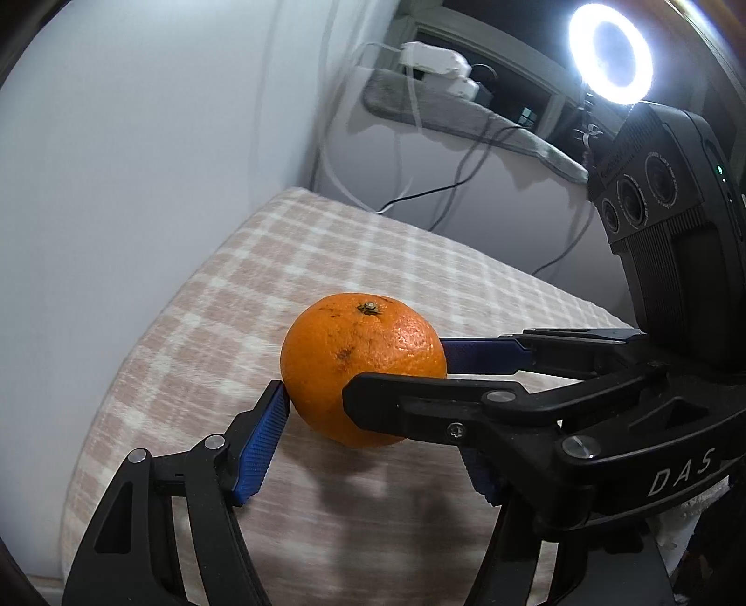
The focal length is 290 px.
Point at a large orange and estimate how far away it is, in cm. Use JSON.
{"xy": [345, 335], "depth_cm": 10.1}
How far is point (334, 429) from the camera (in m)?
0.10
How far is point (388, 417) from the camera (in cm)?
8.0
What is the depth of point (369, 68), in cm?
34.2
